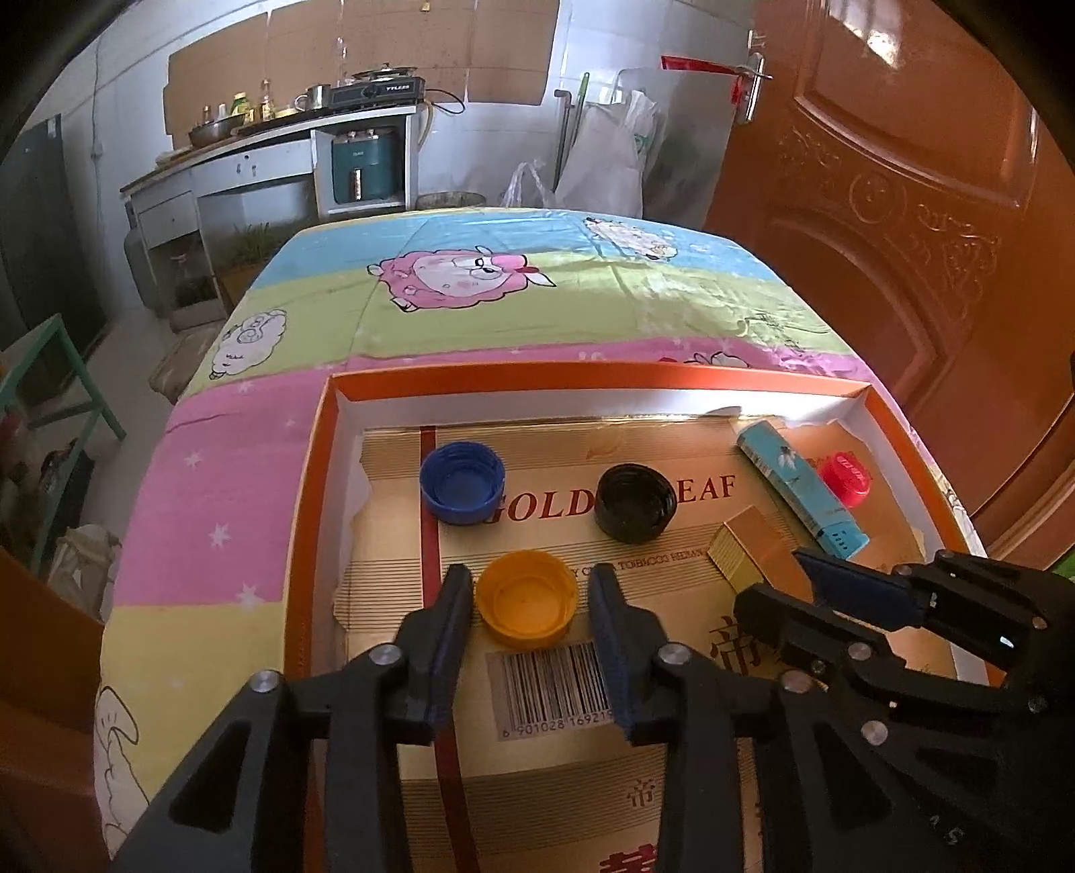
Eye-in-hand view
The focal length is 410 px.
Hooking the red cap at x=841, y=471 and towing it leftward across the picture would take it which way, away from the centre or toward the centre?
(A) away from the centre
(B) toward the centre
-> (B)
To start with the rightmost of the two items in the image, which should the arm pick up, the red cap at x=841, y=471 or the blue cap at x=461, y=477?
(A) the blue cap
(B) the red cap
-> (B)
